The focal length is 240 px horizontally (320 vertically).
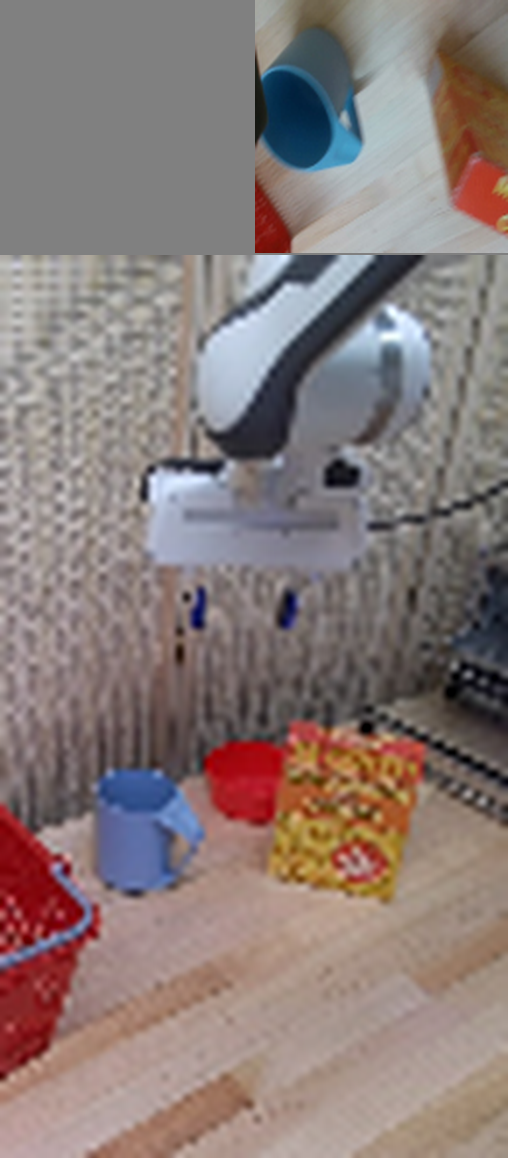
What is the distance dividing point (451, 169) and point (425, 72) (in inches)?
5.75

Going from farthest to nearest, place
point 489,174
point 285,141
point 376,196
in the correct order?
point 376,196, point 285,141, point 489,174

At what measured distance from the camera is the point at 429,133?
34.5 centimetres

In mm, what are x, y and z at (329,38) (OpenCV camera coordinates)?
(-63, -78, 294)

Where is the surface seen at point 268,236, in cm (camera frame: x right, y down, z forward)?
(-19.1, 13.9, 41.3)

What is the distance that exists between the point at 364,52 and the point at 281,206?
25.1cm

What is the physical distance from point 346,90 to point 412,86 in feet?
0.284

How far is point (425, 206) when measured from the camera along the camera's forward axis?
0.394m

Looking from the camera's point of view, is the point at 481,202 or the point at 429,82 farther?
the point at 429,82

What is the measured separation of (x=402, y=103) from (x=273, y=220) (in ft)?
0.879

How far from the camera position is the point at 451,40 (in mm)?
296

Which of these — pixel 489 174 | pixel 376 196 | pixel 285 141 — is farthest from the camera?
pixel 376 196

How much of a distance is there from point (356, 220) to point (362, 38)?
0.232 m

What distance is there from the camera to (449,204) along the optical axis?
15.33 inches

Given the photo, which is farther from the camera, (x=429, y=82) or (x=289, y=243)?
(x=289, y=243)

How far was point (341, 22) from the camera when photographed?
0.977 feet

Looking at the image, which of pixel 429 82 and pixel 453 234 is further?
pixel 453 234

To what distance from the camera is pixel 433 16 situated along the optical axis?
287mm

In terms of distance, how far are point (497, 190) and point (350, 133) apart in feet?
0.474

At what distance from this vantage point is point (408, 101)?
33.0cm

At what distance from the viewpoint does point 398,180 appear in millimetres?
380

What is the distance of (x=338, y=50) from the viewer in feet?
0.974

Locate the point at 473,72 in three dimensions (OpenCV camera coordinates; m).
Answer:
(0.113, -0.050, 0.304)
